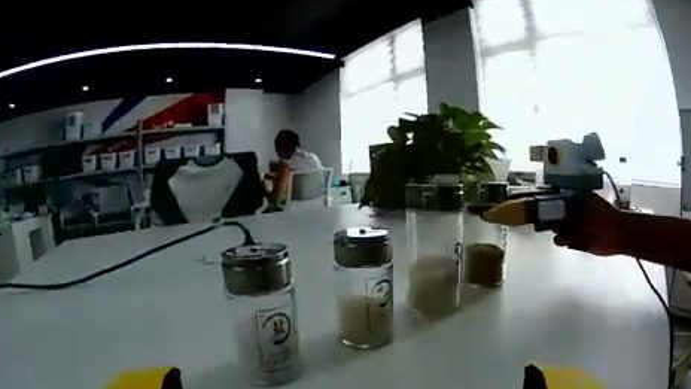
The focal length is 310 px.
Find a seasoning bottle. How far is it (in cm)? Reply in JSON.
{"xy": [361, 249], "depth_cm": 22.0}
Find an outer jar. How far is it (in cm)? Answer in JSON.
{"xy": [432, 204], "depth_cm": 26.7}
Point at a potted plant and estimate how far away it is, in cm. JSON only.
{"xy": [450, 142], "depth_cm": 88.3}
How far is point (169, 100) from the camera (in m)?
4.188
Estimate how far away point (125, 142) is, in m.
3.748
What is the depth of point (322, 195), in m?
2.721
